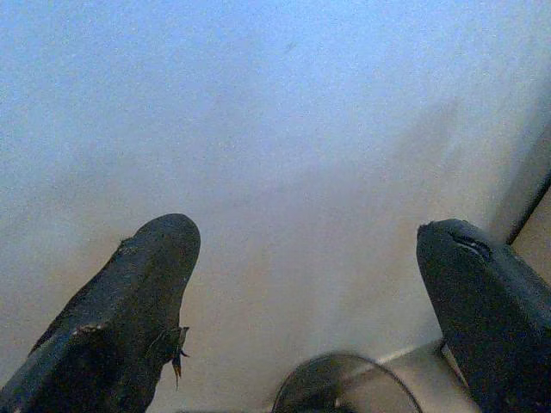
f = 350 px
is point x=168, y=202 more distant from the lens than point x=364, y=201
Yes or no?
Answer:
No.
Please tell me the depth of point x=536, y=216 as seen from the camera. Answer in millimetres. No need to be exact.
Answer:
574mm.
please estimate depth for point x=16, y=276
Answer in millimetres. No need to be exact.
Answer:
287mm.
